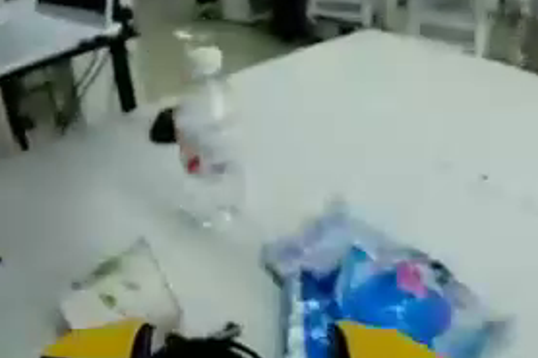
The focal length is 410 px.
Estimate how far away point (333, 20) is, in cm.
302.4
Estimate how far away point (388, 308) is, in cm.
26.8
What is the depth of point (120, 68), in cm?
76.8
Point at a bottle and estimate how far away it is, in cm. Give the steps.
Position in the image: (204, 120)
Edge pixels: (178, 139), (232, 133)
Span in the image = √((232 − 178)² + (139 − 133)²) = 54 px
Physical span ≈ 4.9 cm
Depth = focal length × physical span / span in the image = 410 × 4.9 / 54 = 37.2 cm
